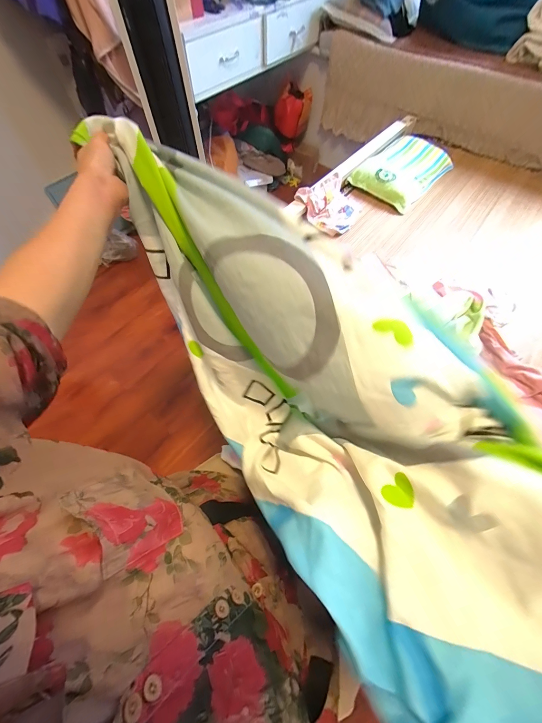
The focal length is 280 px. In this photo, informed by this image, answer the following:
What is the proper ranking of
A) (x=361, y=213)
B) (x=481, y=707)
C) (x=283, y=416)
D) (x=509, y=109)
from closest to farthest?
(x=481, y=707) → (x=283, y=416) → (x=361, y=213) → (x=509, y=109)

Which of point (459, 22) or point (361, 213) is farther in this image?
point (459, 22)

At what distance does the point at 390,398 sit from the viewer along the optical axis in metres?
0.269

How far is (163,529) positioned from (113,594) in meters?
0.053

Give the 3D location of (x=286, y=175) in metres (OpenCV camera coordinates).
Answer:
(0.101, -1.217, 1.829)

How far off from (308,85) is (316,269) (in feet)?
6.248

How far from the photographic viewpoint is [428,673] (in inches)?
8.59

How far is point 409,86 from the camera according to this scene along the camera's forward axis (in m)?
1.299

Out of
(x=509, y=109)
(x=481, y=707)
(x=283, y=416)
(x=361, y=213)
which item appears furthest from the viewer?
(x=509, y=109)

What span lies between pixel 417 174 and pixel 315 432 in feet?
4.180

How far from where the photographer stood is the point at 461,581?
23.7 cm

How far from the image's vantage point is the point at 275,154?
1.743 metres

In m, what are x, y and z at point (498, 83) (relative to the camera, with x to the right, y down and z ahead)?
(0.936, -1.145, 1.151)

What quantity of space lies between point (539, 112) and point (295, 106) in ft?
3.626

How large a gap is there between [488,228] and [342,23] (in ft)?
4.051

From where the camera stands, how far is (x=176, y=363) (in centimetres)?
126.6

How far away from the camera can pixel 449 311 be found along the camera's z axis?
28.56 inches

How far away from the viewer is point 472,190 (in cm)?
116.9

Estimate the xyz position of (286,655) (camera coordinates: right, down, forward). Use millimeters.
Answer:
(13, 248, 236)

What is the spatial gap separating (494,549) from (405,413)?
127 mm

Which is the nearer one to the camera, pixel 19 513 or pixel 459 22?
pixel 19 513

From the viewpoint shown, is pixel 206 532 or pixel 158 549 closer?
pixel 158 549

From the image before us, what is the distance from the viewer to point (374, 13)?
129.8cm
